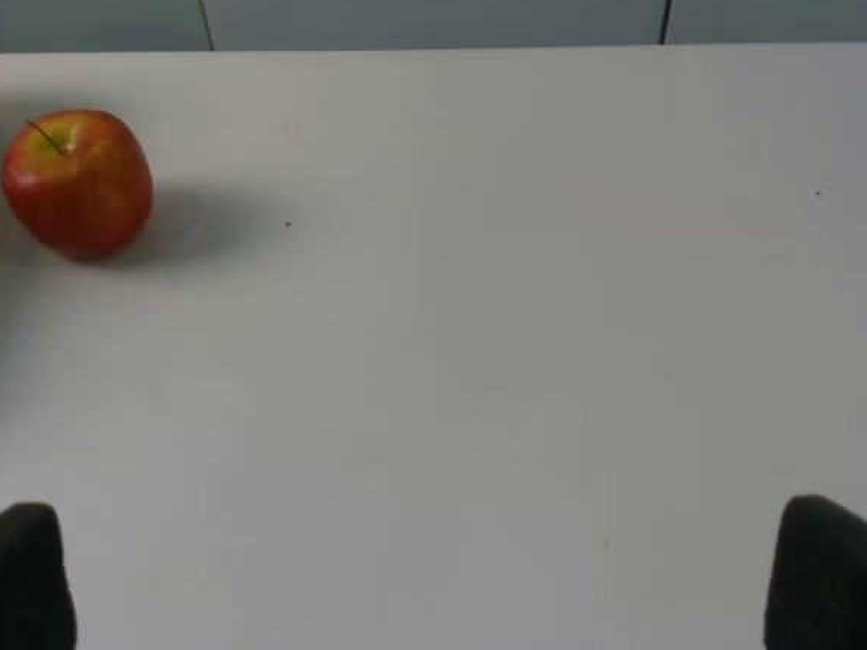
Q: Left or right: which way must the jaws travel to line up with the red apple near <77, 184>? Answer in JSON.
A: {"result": "left"}
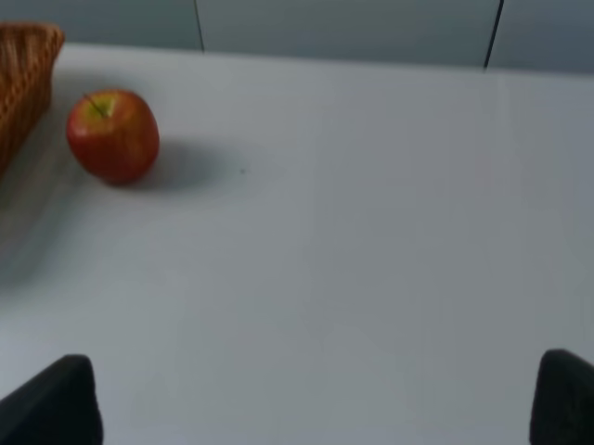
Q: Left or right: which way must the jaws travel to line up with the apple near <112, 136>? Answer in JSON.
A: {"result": "left"}
